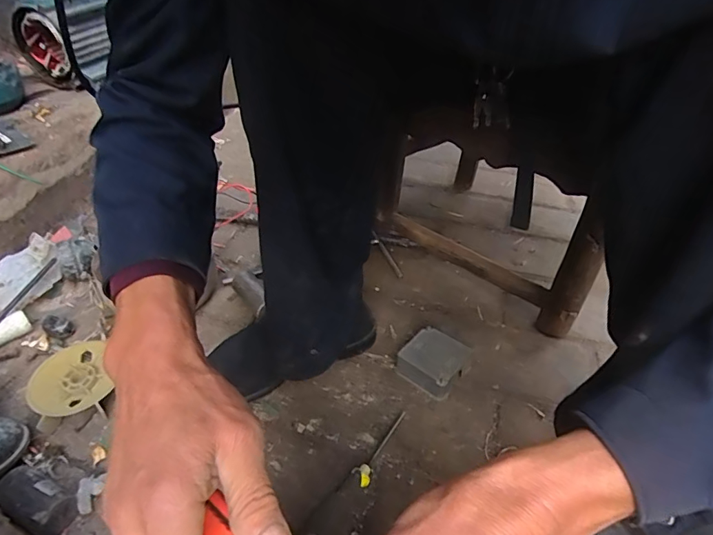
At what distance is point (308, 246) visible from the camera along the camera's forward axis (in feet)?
1.27

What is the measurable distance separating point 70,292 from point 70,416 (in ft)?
0.89

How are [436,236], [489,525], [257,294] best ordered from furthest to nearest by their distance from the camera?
1. [436,236]
2. [257,294]
3. [489,525]

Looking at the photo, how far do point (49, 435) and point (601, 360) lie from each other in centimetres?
71.5

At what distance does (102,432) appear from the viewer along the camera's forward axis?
1.699 ft

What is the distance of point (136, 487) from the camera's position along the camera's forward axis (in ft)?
0.68

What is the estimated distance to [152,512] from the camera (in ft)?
0.66

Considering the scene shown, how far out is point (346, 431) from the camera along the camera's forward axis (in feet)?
1.73

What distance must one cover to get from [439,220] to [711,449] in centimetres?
69.9

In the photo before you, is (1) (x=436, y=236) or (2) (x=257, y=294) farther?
(1) (x=436, y=236)

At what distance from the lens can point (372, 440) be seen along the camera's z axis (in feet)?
1.69

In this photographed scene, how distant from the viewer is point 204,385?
0.801 ft

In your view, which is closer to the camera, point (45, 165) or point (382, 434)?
point (382, 434)

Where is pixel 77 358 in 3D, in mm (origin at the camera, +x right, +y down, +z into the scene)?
(-377, 124, 578)

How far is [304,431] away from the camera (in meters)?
0.53

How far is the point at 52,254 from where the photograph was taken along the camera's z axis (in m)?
0.71

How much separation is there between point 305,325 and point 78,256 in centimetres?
50.0

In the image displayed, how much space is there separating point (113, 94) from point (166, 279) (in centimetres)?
15.1

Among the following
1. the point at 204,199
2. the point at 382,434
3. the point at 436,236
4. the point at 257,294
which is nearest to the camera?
the point at 204,199

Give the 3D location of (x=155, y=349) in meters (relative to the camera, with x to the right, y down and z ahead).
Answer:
(-0.117, 0.047, 0.251)

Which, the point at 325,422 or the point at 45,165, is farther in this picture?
the point at 45,165

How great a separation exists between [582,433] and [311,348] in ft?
0.90

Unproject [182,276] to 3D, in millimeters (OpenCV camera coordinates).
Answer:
(-118, 6, 294)
